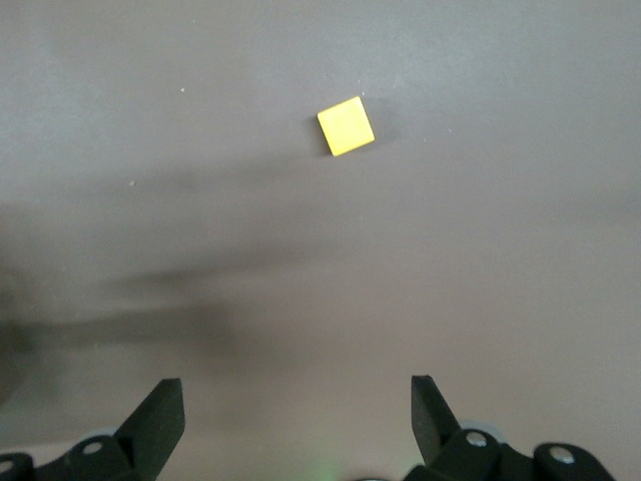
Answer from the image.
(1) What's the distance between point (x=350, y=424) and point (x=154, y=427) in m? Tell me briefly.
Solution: Just about 0.535 m.
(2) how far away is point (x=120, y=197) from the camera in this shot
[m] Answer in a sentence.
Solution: It's 0.497 m away.
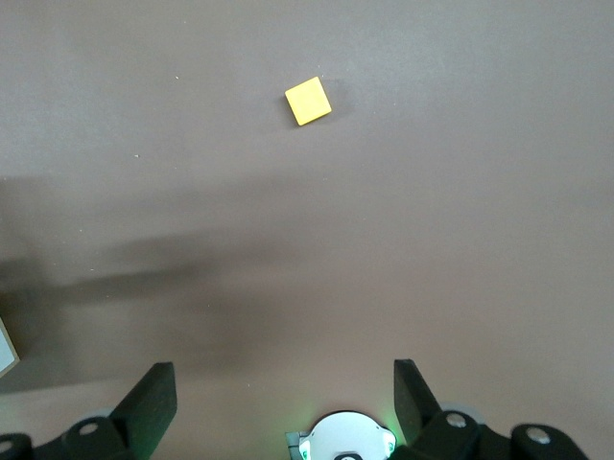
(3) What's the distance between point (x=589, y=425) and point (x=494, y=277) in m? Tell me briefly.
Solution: Just about 0.380 m.
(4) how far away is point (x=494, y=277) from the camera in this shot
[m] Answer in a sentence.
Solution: It's 0.624 m away.
